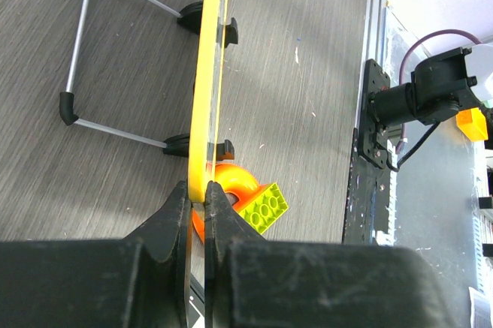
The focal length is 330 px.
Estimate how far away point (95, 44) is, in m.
0.292
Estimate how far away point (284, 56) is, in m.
0.452
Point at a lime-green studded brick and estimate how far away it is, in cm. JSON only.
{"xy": [266, 207], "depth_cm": 33.1}
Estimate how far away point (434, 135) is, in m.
0.705
